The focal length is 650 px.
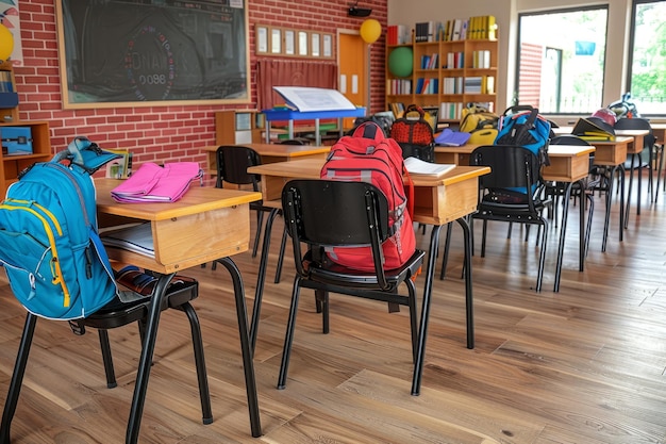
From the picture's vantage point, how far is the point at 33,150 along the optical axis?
5.35m

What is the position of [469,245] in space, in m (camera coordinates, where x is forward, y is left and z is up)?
(2.68, -0.57, -0.10)

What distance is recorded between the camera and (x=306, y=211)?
2.27 meters

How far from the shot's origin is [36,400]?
7.98 ft

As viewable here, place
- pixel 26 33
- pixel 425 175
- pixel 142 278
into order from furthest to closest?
pixel 26 33 > pixel 425 175 > pixel 142 278

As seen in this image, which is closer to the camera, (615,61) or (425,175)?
(425,175)

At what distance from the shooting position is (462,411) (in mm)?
2285

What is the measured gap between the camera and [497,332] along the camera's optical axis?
3.06 metres

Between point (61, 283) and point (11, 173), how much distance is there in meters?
4.15

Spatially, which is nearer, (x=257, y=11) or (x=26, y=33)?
(x=26, y=33)

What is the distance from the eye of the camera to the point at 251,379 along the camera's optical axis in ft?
6.86

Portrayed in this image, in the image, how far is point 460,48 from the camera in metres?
9.17

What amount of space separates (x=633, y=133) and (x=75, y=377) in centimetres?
469

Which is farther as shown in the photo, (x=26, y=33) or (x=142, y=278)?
(x=26, y=33)

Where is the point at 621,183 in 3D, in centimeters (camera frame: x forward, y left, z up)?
(492, -219, 29)

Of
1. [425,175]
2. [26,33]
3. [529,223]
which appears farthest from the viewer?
[26,33]

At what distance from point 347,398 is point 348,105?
13.1 feet

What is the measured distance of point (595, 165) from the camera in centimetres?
470

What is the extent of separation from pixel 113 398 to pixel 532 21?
844 centimetres

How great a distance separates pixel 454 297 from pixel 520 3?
6.76 metres

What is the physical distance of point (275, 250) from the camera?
4.74 meters

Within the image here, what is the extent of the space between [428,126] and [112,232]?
2.74 metres

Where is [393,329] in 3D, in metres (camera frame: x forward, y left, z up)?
(3.11, -0.29, -0.52)
